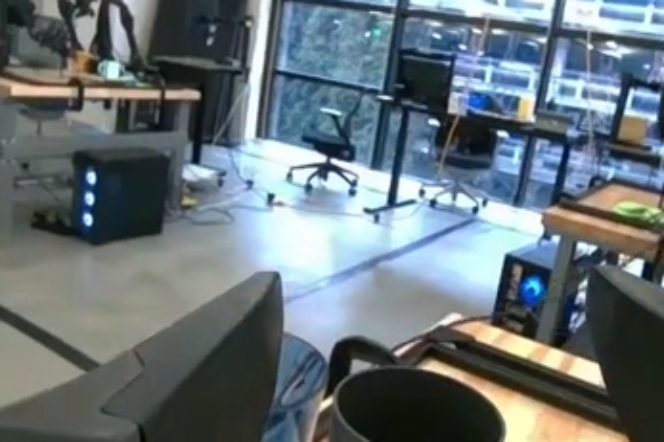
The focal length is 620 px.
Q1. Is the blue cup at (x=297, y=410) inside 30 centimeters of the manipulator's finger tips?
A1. Yes.

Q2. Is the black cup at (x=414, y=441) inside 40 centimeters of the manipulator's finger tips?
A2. Yes.

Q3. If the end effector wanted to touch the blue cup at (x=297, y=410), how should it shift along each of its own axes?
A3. Left by 4.8 centimeters; down by 14.7 centimeters; forward by 14.7 centimeters.

